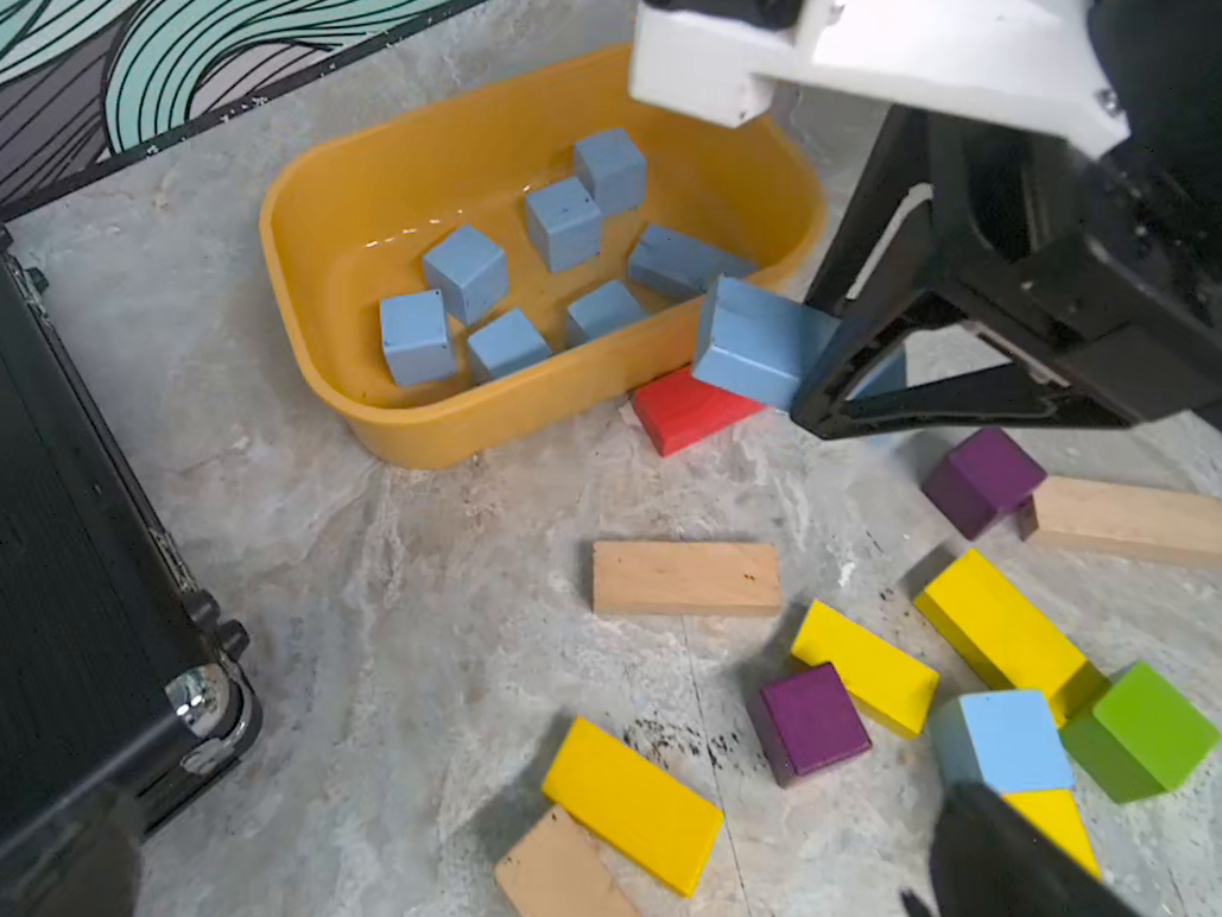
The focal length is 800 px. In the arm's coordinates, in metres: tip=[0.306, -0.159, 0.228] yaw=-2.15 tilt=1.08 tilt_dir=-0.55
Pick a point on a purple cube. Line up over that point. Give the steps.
Purple cube: pixel (806, 722)
Spot straight below the gripper: (570, 901)
Error right in the image ≈ 0.085 m
Error up in the image ≈ 0.049 m
Image right, in the arm's axes = (cos(yaw), sin(yaw)) = (cos(-2.15), sin(-2.15)) = (-0.547, -0.837)
Image up, in the arm's axes = (-sin(yaw), cos(yaw)) = (0.837, -0.547)
Move = error right × image right + error up × image up = 0.085 × (-0.547, -0.837) + 0.049 × (0.837, -0.547) = (-0.005, -0.098) m
Goal = tip + move = (0.306, -0.159) + (-0.005, -0.098) = (0.301, -0.257) m
Length of the move = √((-0.005)² + (-0.098)²) = 0.098 m
Lined up already (within 0.02 m)? 0.098 ≥ 0.02, so no
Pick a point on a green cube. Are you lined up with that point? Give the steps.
Green cube: pixel (1141, 727)
Spot straight below the gripper: (570, 901)
Error right in the image ≈ 0.197 m
Error up in the image ≈ 0.046 m
Image right, in the arm's axes = (cos(yaw), sin(yaw)) = (cos(-2.15), sin(-2.15)) = (-0.547, -0.837)
Image up, in the arm's axes = (-sin(yaw), cos(yaw)) = (0.837, -0.547)
Move = error right × image right + error up × image up = 0.197 × (-0.547, -0.837) + 0.046 × (0.837, -0.547) = (-0.069, -0.190) m
Goal = tip + move = (0.306, -0.159) + (-0.069, -0.190) = (0.237, -0.349) m
Length of the move = √((-0.069)² + (-0.190)²) = 0.202 m
Lined up (within 0.02 m)? 0.202 ≥ 0.02, so no
